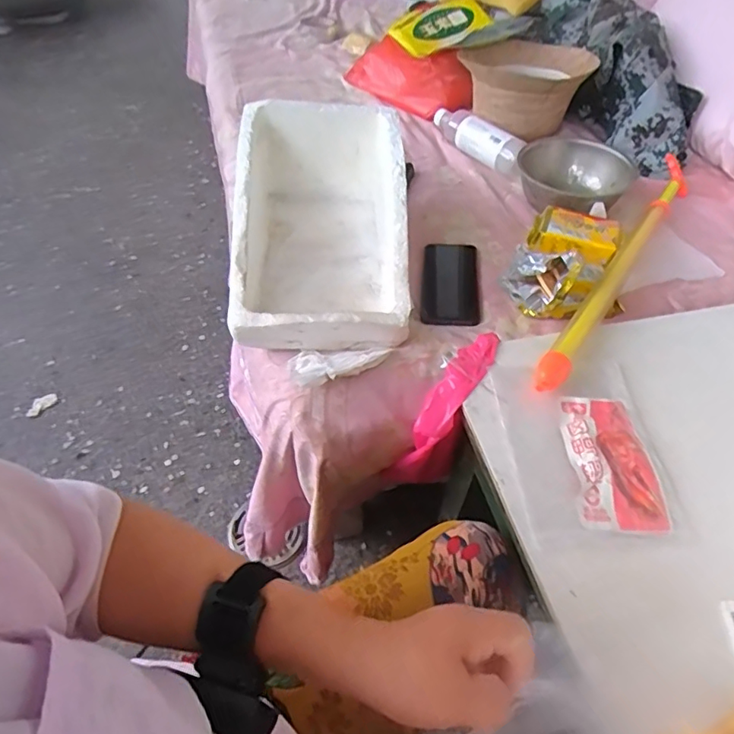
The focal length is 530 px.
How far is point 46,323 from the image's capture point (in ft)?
4.128

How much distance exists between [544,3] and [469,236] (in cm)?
64.0

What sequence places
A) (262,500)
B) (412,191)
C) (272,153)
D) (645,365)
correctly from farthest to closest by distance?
(412,191)
(272,153)
(262,500)
(645,365)

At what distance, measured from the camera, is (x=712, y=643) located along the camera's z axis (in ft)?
1.279

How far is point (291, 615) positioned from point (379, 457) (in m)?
0.341

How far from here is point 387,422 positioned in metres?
0.605

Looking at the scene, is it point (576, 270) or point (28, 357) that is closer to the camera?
point (576, 270)

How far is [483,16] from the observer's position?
1186 mm

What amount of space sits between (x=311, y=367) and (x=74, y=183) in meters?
1.493

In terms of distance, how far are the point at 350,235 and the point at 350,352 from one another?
22.4 cm

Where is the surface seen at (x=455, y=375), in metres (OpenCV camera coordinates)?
(0.095, 0.009, 0.561)

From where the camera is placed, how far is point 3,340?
47.94 inches

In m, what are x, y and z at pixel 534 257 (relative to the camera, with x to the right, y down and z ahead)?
(0.218, -0.143, 0.685)

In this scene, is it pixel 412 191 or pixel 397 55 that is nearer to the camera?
pixel 412 191

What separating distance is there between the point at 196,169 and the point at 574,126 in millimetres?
1165

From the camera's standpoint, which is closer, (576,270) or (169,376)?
(576,270)

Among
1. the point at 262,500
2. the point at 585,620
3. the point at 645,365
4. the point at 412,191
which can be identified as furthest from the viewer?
the point at 412,191

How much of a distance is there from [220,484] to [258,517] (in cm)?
29.0

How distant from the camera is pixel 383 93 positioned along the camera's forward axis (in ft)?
3.847

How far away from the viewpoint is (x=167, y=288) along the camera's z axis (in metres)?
1.342

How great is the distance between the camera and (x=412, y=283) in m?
0.733

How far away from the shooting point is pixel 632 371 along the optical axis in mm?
559

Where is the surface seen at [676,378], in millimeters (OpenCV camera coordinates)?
(332, 12, 563)
